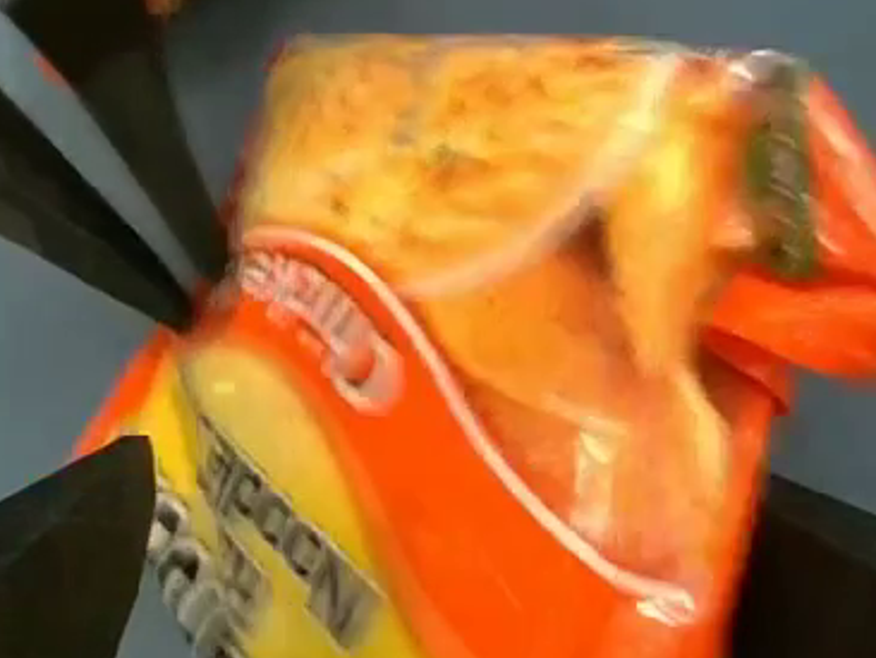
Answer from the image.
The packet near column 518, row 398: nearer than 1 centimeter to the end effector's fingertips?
No.
